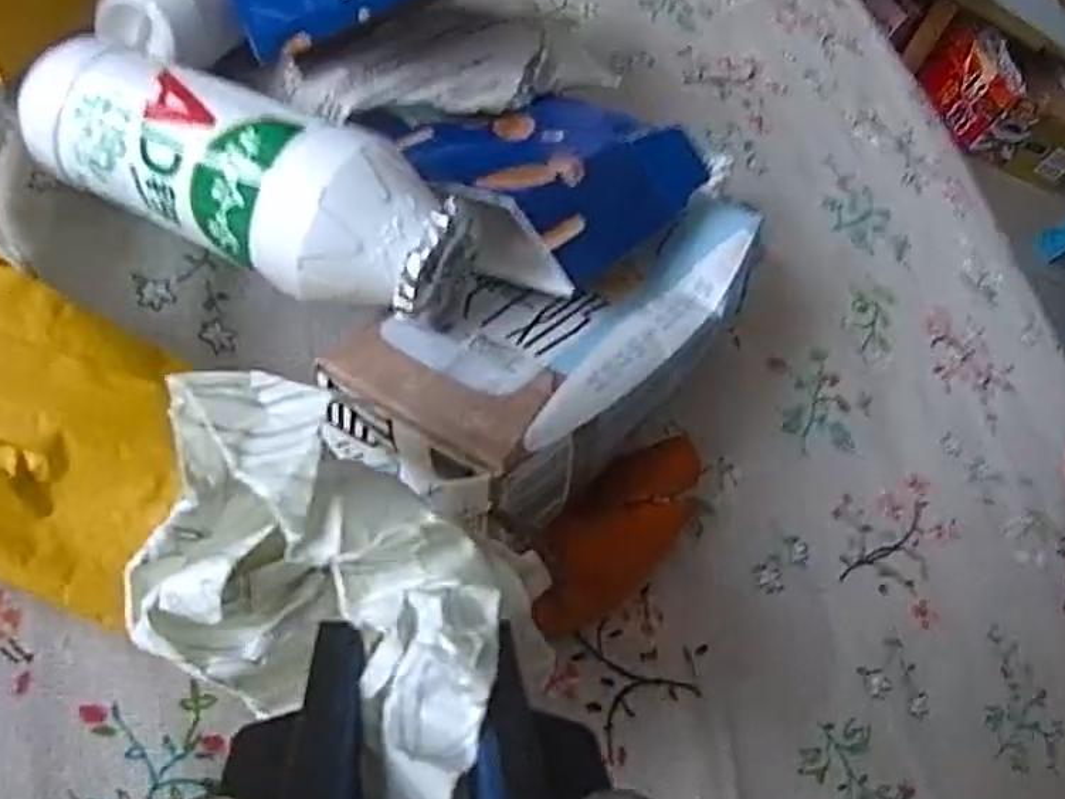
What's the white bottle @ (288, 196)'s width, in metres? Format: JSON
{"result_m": 0.033}
